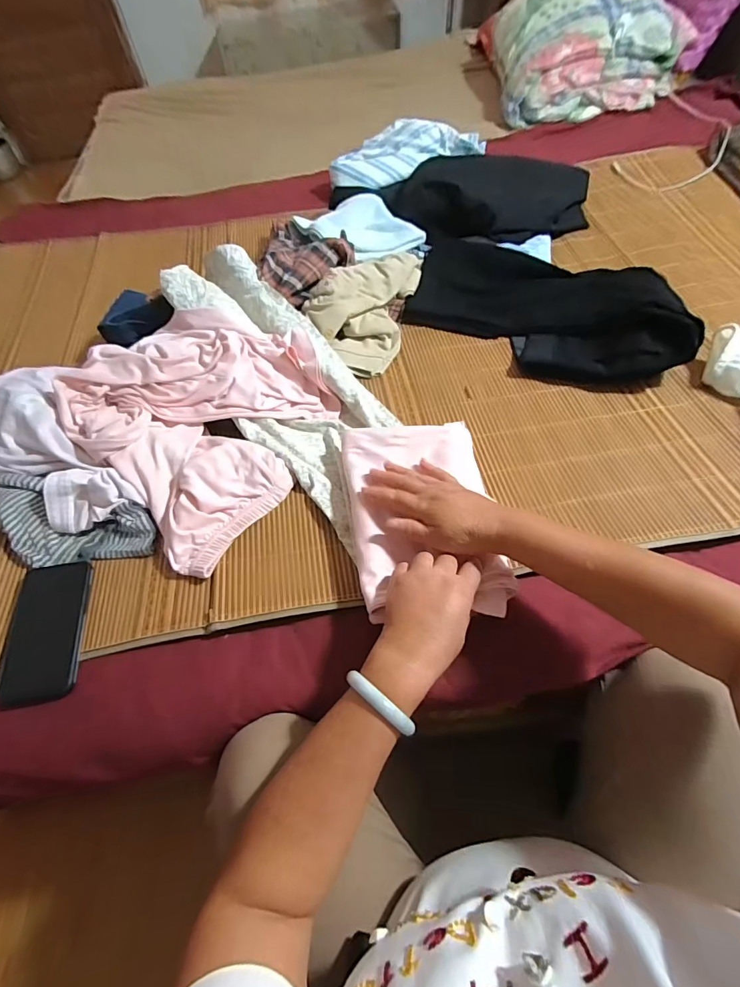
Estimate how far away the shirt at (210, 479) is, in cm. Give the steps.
Edge pixels: (59, 373), (214, 569)
True size ≈ 36.1 cm
Size in the image = √((214 − 59)² + (569 − 373)²) = 250 px
Focal length ≈ 420 px
Depth = focal length × true size / size in the image = 420 × 36.1 / 250 = 60.6 cm
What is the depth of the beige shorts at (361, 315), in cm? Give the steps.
Edge pixels: (363, 261), (364, 378)
True size ≈ 20.5 cm
Size in the image = √((364 − 363)² + (378 − 261)²) = 117 px
Depth = focal length × true size / size in the image = 420 × 20.5 / 117 = 73.6 cm
